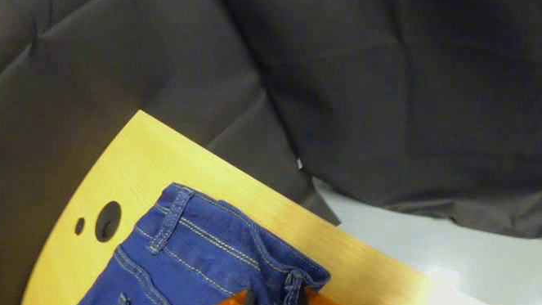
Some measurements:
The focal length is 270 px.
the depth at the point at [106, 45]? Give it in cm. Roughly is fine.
26

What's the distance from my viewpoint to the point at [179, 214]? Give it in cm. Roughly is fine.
17

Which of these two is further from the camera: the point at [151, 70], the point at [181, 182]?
point at [151, 70]

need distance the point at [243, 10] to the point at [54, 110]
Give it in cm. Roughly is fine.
34

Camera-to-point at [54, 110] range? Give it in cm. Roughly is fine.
24

